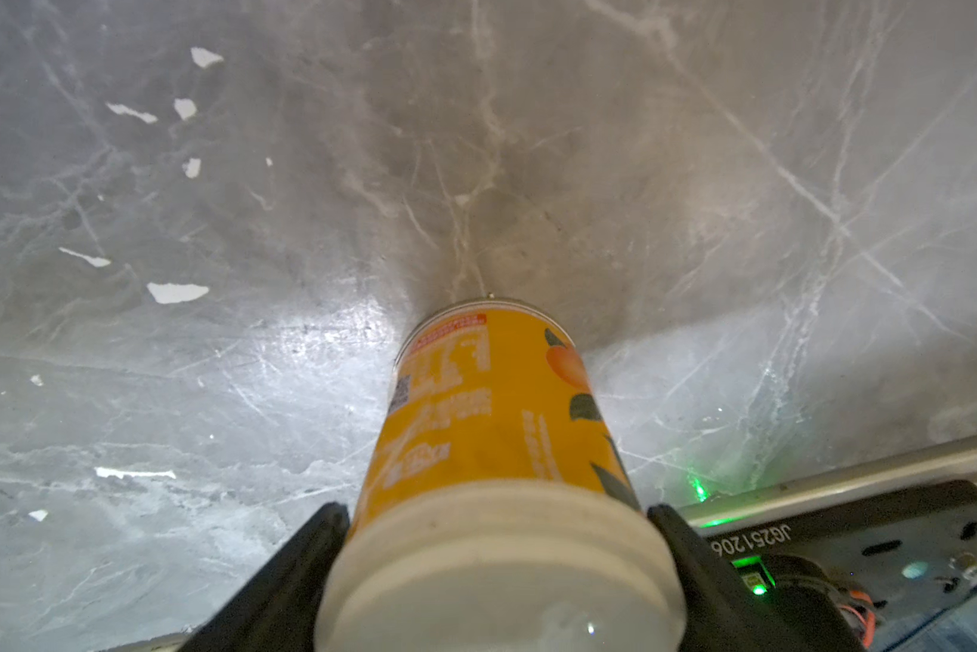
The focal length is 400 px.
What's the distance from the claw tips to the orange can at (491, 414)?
3.2 centimeters
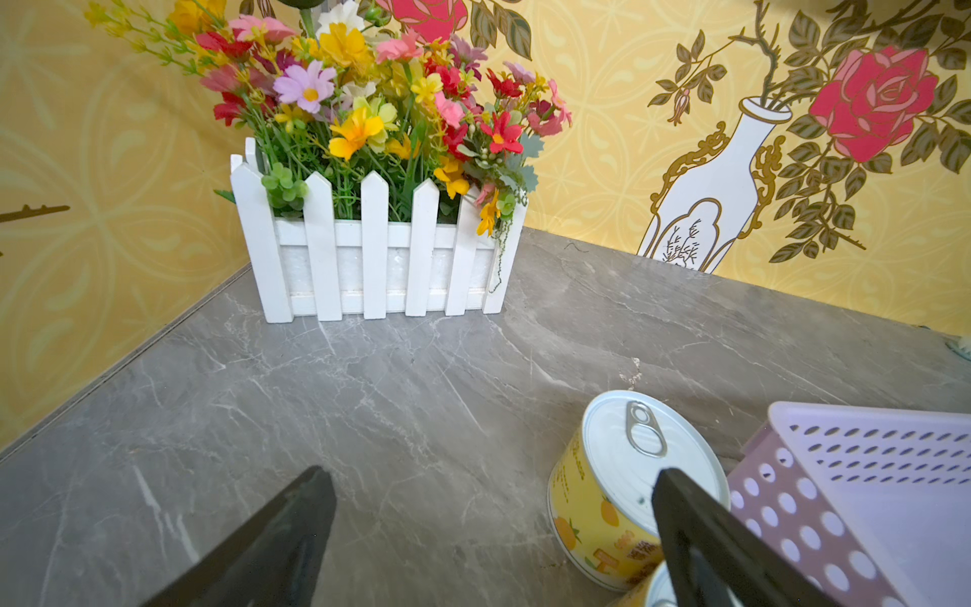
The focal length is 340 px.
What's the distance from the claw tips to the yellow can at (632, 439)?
11.8 centimeters
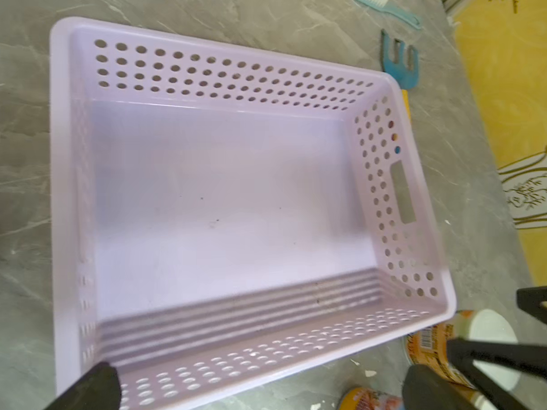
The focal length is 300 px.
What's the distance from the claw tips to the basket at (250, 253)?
21.8 centimeters
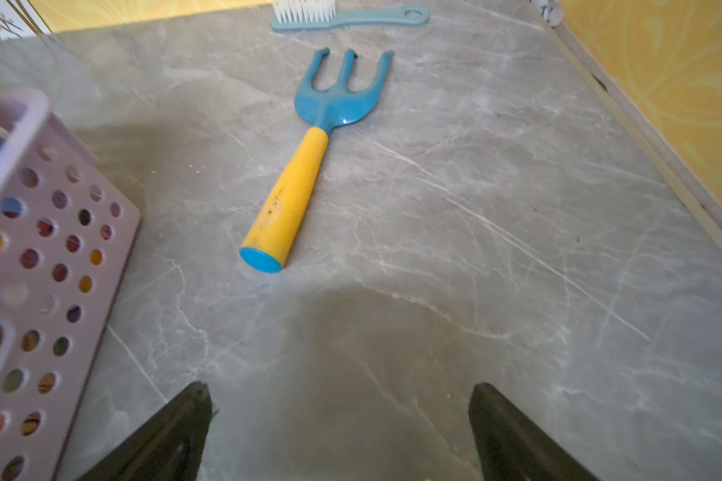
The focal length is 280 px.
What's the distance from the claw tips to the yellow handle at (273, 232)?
9.0 centimeters
